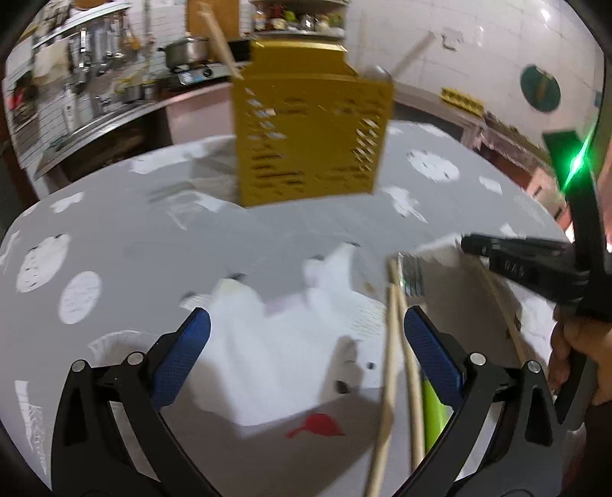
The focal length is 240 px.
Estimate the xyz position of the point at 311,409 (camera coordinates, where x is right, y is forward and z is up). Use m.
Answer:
(0.003, 0.113, -0.096)

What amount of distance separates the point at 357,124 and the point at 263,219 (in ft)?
0.419

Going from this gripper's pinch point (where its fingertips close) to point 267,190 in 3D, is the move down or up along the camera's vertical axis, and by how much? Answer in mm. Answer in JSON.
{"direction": "up", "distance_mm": 88}

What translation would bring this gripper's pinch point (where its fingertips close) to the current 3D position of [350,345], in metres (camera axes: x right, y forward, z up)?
(0.029, 0.012, -0.031)

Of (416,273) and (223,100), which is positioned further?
(223,100)

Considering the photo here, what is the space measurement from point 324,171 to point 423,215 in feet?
0.396

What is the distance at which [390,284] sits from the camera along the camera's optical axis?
17.7 centimetres

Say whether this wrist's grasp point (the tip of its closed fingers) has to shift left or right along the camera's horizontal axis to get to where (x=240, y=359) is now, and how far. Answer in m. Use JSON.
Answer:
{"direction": "left", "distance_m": 0.040}

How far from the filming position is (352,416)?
0.110 meters

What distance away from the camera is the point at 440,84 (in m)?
1.180

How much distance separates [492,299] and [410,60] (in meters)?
1.807

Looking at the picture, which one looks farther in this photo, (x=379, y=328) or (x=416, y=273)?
(x=416, y=273)

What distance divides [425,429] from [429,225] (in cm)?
19.8

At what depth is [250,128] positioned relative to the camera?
178 millimetres

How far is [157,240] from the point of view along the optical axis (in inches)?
7.57

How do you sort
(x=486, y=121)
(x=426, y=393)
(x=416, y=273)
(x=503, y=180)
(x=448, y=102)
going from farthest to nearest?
1. (x=448, y=102)
2. (x=486, y=121)
3. (x=503, y=180)
4. (x=416, y=273)
5. (x=426, y=393)

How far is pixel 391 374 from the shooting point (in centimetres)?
12.8

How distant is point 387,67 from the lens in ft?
4.381

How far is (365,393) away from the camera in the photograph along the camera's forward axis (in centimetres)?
12.0

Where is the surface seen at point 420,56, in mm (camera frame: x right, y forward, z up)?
(813, 1124, 1326)

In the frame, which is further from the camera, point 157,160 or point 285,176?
point 157,160

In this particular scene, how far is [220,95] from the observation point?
927 millimetres

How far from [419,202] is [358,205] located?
0.083 meters

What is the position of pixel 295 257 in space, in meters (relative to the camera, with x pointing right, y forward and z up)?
(-0.009, 0.191, -0.011)

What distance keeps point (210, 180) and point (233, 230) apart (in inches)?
3.79

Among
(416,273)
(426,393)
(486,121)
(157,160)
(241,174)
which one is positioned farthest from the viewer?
(486,121)

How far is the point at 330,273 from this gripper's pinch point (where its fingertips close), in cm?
5.6
